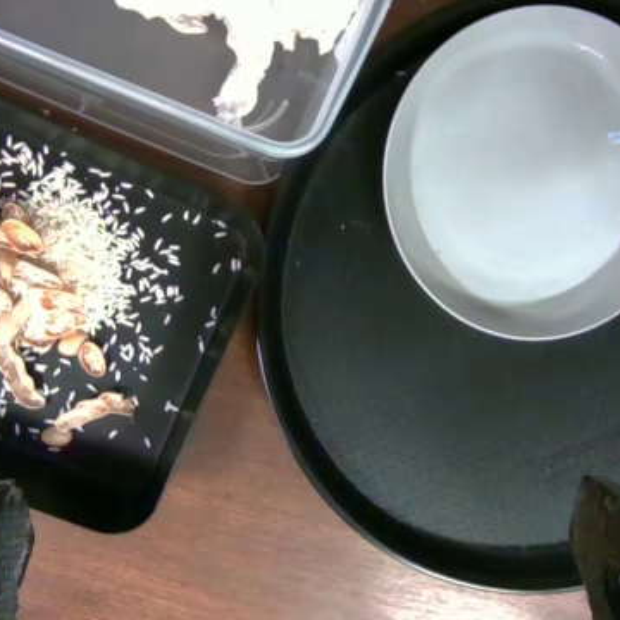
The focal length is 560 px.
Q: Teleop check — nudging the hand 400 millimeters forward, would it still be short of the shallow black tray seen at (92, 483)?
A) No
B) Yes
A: A
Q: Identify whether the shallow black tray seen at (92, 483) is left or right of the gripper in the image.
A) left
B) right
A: A
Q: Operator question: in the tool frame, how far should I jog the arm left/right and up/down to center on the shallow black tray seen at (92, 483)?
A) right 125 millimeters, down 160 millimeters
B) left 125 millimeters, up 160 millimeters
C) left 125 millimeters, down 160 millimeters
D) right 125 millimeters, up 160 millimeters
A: C
